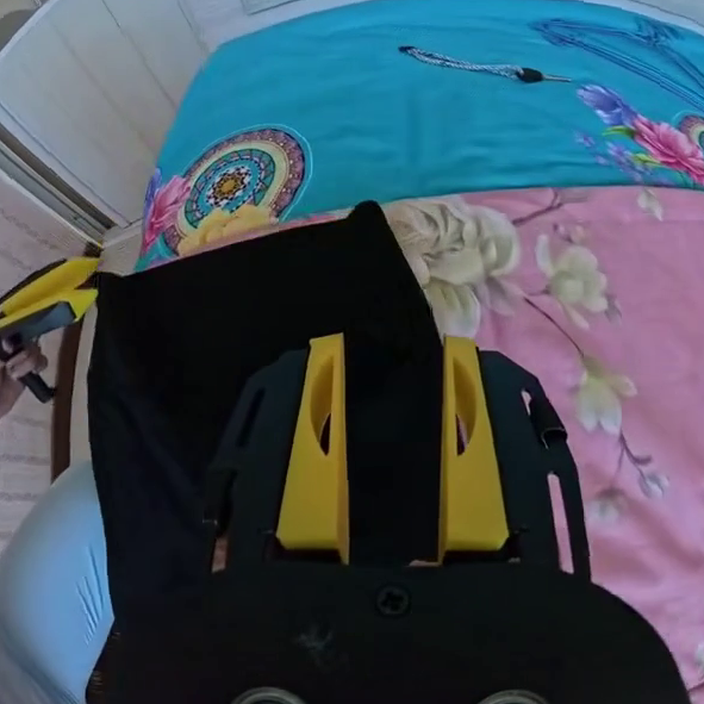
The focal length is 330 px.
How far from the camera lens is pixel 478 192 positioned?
281mm

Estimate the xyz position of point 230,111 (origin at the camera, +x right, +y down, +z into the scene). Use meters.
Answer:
(-0.193, -0.353, 0.410)

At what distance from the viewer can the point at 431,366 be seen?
0.238 meters

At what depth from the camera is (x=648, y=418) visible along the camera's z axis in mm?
189

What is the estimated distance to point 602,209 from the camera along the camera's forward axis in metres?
0.242

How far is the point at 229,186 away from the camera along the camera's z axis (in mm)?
360

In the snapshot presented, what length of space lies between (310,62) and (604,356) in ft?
1.817

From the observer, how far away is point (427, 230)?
27.9cm

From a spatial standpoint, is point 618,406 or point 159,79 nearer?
point 618,406

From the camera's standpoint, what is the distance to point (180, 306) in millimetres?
303

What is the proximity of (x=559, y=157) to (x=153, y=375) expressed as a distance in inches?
18.38

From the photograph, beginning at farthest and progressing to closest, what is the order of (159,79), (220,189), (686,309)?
(159,79), (220,189), (686,309)

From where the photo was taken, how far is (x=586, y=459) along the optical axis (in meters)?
0.197

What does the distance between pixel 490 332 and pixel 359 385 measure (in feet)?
0.354

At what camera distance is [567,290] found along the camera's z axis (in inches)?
9.20

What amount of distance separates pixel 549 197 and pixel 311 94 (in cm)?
34.0

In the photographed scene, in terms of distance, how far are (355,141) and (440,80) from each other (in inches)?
6.25

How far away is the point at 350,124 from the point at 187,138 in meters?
0.272

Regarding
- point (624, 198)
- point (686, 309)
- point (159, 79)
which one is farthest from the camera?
point (159, 79)

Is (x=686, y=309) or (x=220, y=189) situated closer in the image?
(x=686, y=309)

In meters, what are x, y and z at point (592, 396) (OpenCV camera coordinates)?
(0.178, 0.035, 0.207)

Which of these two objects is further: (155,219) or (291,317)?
(155,219)

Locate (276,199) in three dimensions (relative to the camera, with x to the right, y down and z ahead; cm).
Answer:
(-8.3, -16.1, 33.3)
